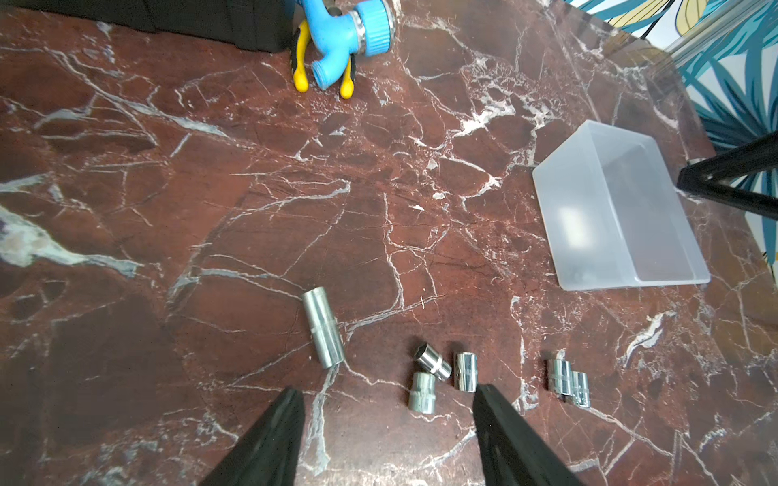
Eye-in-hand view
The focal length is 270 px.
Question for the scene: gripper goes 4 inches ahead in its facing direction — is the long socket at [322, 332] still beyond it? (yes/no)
No

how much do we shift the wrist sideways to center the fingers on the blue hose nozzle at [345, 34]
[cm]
Should be 3.6 centimeters left.

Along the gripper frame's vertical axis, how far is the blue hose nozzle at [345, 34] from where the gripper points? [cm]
Move 13.0 centimeters up.

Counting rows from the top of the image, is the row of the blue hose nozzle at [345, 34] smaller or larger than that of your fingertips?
The row number is smaller for the blue hose nozzle at [345, 34].

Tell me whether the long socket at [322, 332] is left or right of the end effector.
I'd say left.

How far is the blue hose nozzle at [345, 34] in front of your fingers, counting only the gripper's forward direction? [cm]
Looks like 21.5 centimeters.

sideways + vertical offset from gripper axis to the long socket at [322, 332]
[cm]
It's 4.2 centimeters left and 4.0 centimeters down in the gripper's frame.

